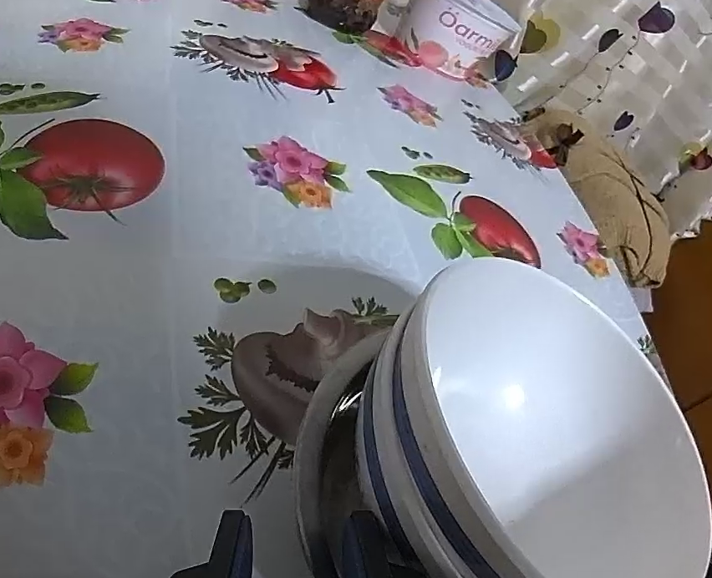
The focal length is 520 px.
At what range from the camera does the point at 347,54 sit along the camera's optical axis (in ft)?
1.331

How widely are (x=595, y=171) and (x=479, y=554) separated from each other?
65.6 cm

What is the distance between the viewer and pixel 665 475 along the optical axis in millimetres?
140

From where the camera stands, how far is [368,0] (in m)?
0.414

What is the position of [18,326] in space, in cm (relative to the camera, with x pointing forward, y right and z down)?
(14.8, -11.4, 0.8)

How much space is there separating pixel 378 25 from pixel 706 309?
811 millimetres

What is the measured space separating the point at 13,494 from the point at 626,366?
203 mm

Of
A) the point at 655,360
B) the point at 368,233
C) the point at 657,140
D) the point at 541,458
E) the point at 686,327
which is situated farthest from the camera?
the point at 686,327

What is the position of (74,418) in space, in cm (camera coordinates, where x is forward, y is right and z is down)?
(14.0, -8.8, 3.8)

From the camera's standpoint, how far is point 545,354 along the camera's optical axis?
15.9 cm

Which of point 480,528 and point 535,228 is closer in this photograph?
point 480,528

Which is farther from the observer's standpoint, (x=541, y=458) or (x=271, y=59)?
(x=271, y=59)

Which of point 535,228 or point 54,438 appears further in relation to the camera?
point 535,228

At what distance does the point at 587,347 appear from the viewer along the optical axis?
163mm

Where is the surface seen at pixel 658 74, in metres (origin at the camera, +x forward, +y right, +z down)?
(0.714, 0.517, -0.390)

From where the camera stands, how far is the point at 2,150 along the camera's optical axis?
0.187 m

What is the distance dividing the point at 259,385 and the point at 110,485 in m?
0.065

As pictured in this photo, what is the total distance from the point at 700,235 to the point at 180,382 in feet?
3.440

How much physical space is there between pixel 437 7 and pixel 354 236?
1.018ft

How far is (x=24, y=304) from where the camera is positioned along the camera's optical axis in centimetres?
15.3

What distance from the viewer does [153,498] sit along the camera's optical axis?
13.7cm

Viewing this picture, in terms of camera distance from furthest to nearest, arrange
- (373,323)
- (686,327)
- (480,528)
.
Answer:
(686,327), (373,323), (480,528)

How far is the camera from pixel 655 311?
959 mm
